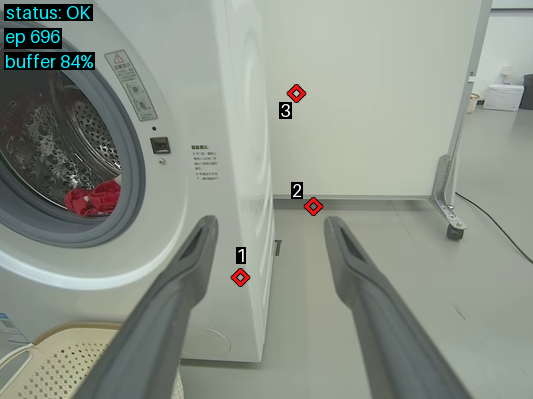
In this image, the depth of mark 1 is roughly 417 mm.
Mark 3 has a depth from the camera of 874 mm.
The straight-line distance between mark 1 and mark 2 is 765 mm.
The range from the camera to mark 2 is 1140 mm.
